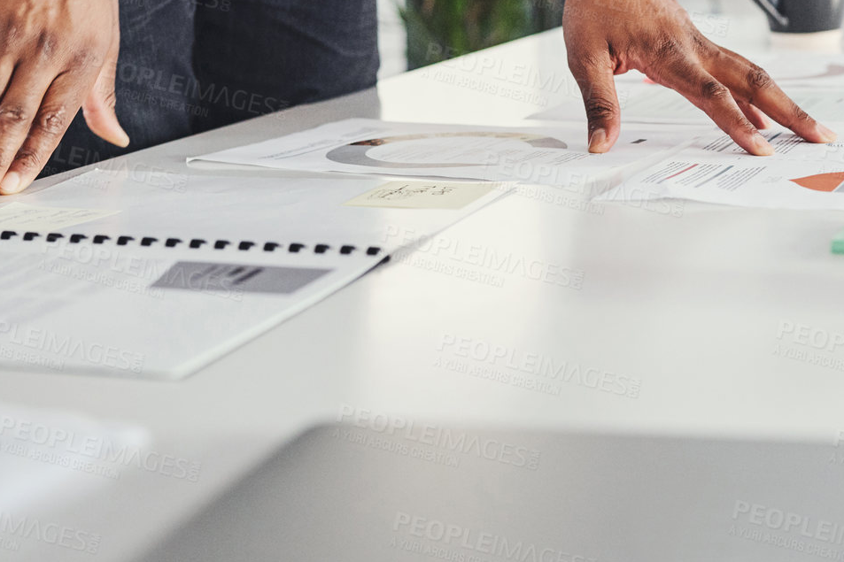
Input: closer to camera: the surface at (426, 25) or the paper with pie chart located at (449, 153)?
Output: paper with pie chart located at (449, 153)
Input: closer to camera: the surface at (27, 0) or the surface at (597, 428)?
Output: surface at (597, 428)
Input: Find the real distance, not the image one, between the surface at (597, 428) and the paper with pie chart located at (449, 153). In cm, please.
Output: 41.4
